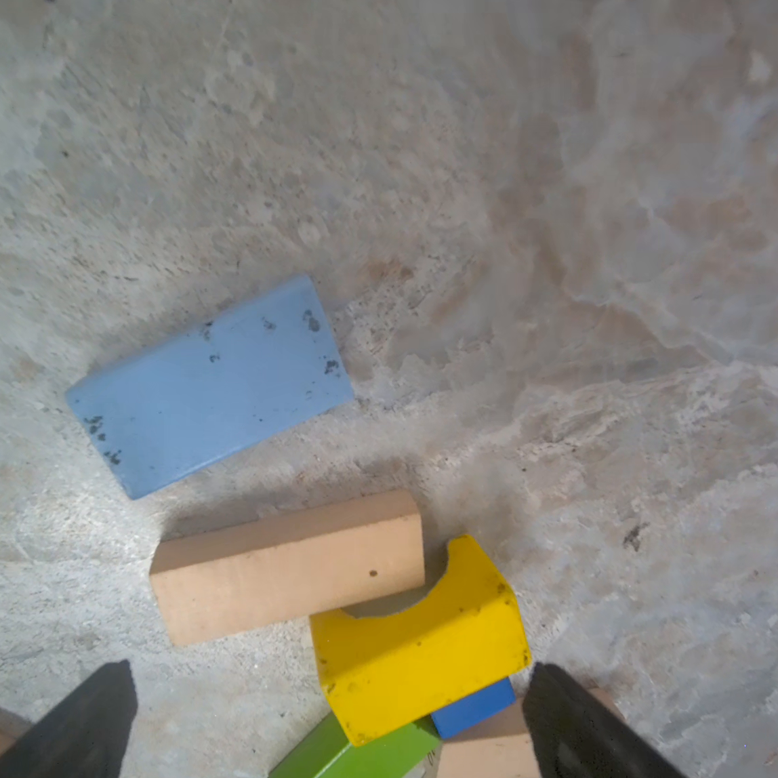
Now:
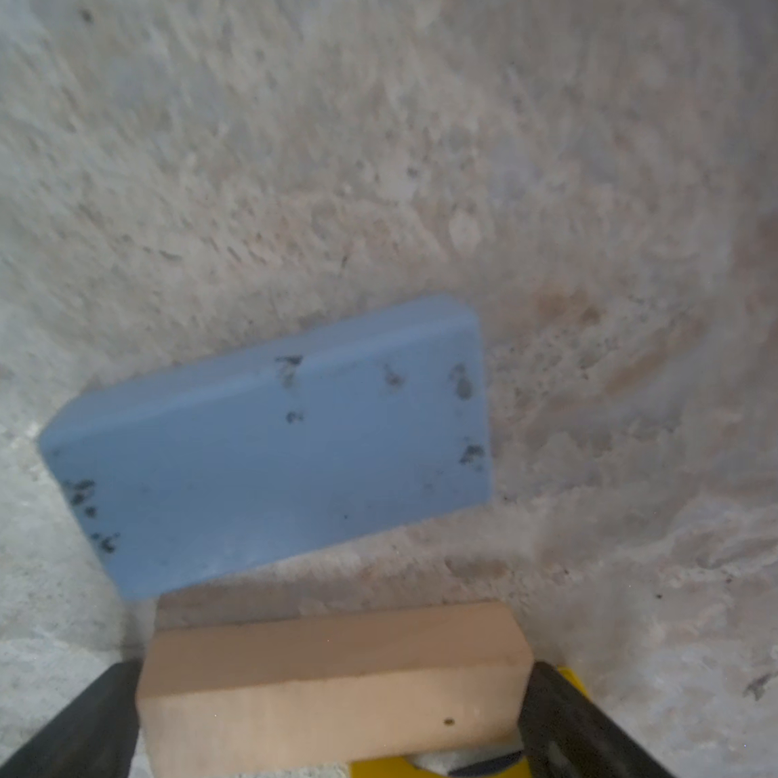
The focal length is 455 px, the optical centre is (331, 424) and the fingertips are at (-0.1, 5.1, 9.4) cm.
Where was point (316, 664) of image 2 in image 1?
[269, 540]
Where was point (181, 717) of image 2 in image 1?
[181, 587]
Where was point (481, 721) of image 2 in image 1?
[397, 571]
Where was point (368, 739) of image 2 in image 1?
[317, 594]
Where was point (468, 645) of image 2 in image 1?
[375, 512]
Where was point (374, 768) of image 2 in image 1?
[327, 623]
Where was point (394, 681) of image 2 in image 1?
[324, 541]
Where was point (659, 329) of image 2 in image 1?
[456, 273]
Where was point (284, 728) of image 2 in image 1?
[255, 590]
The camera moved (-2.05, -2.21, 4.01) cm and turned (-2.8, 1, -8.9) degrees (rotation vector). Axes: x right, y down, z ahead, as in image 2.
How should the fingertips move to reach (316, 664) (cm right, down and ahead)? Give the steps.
Match in image 1: (269, 540)
Lens distortion: small
Without the rotation = (269, 540) rotated by (2.8, -1, 8.9) degrees = (246, 506)
Parallax in y = 506 - 664 = -158 px
Pixels from centre = 506 - 424 = 82 px
Depth = (focal length * move down - pixels from centre * move ahead) / parallax = (455 * (-2.21) - 82 * 4.01) / (-158) = (-1005.55 - 328.82) / (-158) = -1334.37 / (-158) = 8.4 cm
Right of the camera ≈ -0.3 cm
Down from the camera ≈ 4.2 cm
From the fingertips = (right, down, depth) - fingertips = (-0.3, 4.2, 8.4) - (-0.1, 5.1, 9.4) = (-0.2, -0.9, -1.0) cm
Between the fingers? maybe
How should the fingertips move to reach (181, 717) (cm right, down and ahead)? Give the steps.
Match in image 1: (181, 587)
Lens distortion: small
Without the rotation = (181, 587) rotated by (2.8, -1, 8.9) degrees = (153, 538)
Parallax in y = 538 - 717 = -179 px
Pixels from centre = 538 - 424 = 114 px
Depth = (focal length * move down - pixels from centre * move ahead) / parallax = (455 * (-2.21) - 114 * 4.01) / (-179) = (-1005.55 - 457.14) / (-179) = -1462.69 / (-179) = 8.2 cm
Right of the camera ≈ -2.7 cm
Down from the camera ≈ 4.9 cm
From the fingertips = (right, down, depth) - fingertips = (-2.7, 4.9, 8.2) - (-0.1, 5.1, 9.4) = (-2.6, -0.2, -1.2) cm
Between the fingers? maybe
